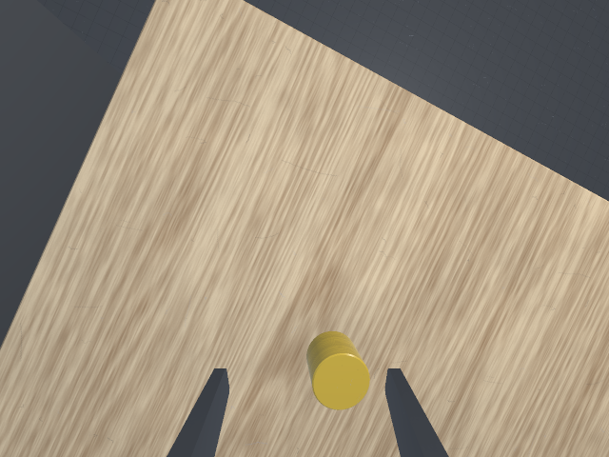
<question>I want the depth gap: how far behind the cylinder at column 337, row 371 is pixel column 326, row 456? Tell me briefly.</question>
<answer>Something like 39mm.</answer>
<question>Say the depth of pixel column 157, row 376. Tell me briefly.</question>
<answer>195mm or so.</answer>
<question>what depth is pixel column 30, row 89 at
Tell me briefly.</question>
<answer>440mm, roughly.</answer>
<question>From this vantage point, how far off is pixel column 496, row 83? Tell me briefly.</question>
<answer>About 1095mm.</answer>
